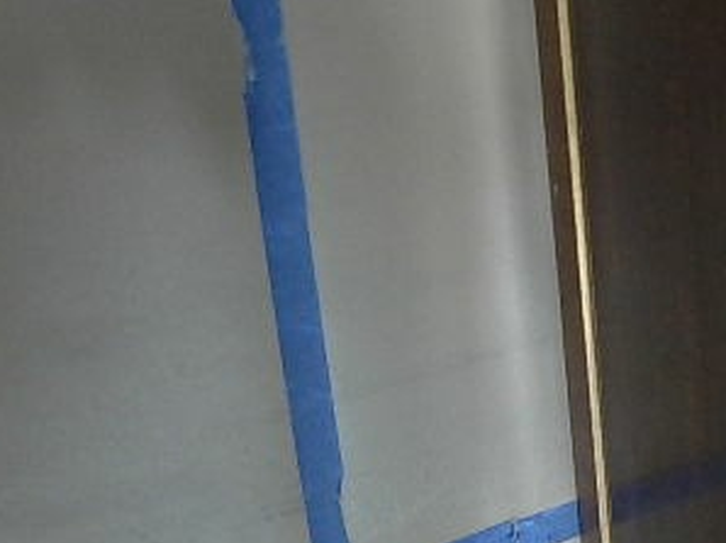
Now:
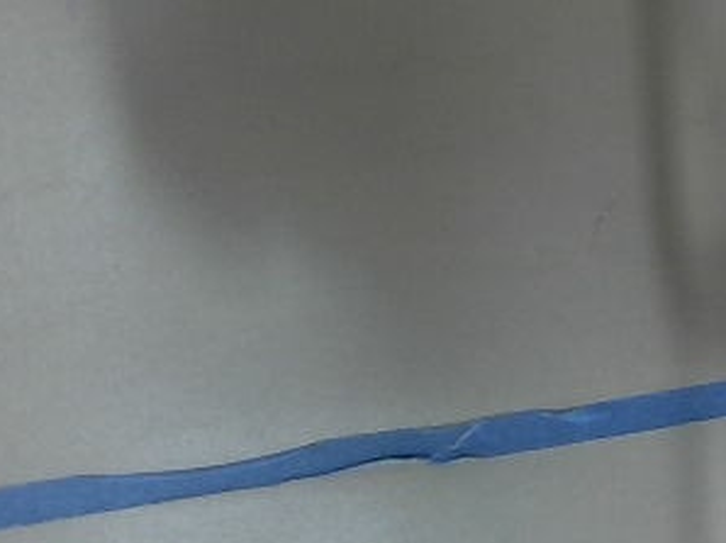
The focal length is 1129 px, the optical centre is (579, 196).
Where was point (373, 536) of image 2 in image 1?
out of view
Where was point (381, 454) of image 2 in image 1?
out of view
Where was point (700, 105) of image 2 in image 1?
[84, 331]
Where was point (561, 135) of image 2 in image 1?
out of view
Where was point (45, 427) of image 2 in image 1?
out of view
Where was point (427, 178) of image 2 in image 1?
out of view
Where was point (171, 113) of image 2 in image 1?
out of view
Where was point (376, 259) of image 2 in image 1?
out of view
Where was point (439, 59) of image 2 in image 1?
out of view
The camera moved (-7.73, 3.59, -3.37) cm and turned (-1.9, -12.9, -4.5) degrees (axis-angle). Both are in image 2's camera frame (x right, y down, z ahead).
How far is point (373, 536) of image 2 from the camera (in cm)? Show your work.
Match in image 1: out of view, so can't triangulate
Depth ≈ 27.8 cm
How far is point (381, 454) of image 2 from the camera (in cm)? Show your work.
Match in image 1: out of view, so can't triangulate
Depth ≈ 27.4 cm
